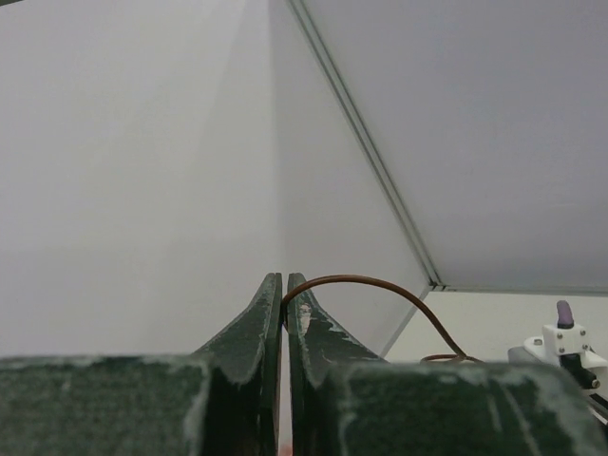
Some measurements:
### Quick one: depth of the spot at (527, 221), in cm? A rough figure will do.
Roughly 89 cm.

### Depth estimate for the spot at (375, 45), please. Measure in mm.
Roughly 878 mm.

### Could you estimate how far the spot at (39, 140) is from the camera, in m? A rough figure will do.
Roughly 0.58 m.

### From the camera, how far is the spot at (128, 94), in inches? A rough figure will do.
Roughly 26 in.

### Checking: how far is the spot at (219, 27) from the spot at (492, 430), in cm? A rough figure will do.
Roughly 89 cm.

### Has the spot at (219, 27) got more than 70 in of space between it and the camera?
No.

